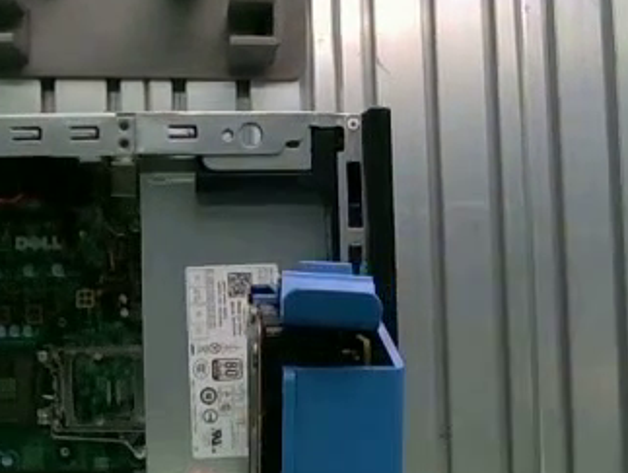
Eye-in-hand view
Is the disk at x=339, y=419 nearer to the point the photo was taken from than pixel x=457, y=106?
yep
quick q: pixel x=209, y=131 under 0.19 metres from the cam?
nope
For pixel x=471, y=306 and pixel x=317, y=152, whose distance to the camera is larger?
pixel x=471, y=306
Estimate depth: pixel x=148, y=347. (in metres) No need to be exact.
0.31
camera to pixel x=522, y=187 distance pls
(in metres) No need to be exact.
0.50
